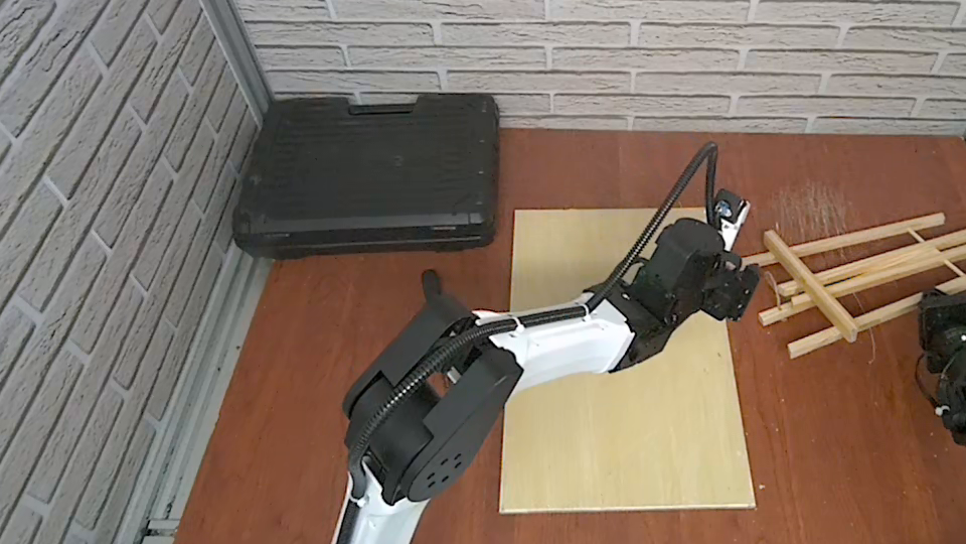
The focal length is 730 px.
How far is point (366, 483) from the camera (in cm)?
55.6
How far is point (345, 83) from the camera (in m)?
1.188
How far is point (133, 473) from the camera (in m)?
0.890
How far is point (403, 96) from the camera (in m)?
1.207
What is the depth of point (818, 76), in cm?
118.4
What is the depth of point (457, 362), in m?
0.571
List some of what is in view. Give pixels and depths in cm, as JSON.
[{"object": "black plastic tool case", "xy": [329, 178], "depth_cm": 107.3}]
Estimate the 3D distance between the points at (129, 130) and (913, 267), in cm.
103.1
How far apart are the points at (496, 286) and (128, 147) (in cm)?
48.4
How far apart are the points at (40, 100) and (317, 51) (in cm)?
45.9
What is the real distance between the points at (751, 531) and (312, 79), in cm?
92.6
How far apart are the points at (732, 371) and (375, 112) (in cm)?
68.0
